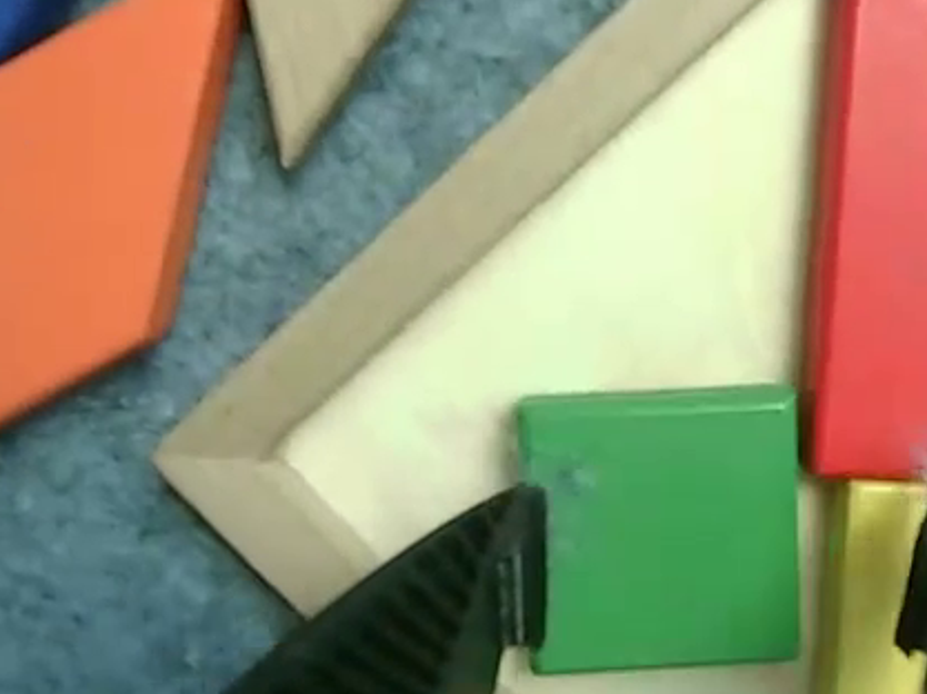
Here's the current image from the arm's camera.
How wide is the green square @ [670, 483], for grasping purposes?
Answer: 3.1 cm
